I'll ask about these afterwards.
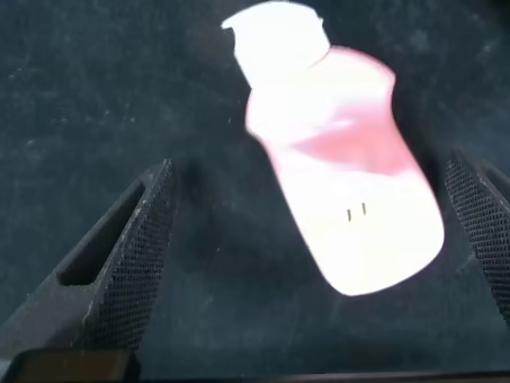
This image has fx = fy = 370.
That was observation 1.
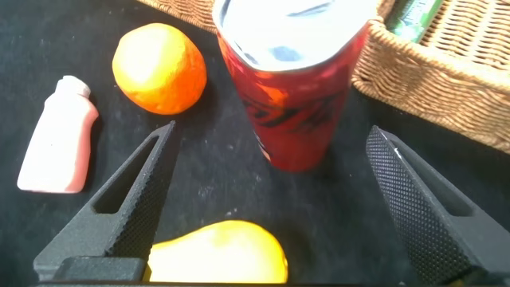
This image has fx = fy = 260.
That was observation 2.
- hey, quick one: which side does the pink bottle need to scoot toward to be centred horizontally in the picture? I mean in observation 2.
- Right.
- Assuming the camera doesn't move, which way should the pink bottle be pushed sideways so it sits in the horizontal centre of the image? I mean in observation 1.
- Left.
